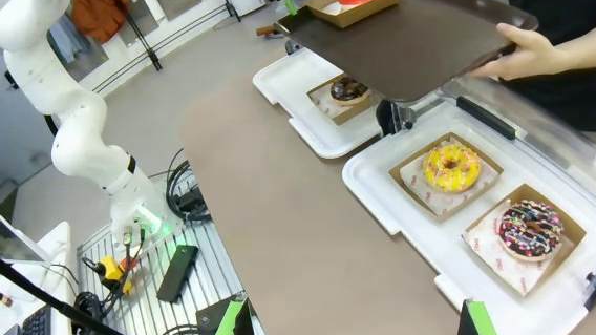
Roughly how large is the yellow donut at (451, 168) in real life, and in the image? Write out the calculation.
Physical span ≈ 9.4 cm
Edges: (423, 168), (480, 168)
Span in pixels = 480 − 423 = 57 px
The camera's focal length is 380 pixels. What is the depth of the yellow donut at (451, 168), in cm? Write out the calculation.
Depth = focal length × physical span ÷ span in pixels = 380 × 9.4 ÷ 57 = 62.7 cm
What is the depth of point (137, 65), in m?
3.592
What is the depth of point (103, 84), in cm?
348.6
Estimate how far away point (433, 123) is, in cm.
69.8
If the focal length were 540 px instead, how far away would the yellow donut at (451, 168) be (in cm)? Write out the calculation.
Depth = focal length × physical span ÷ span in pixels = 540 × 9.4 ÷ 57 = 89.1 cm
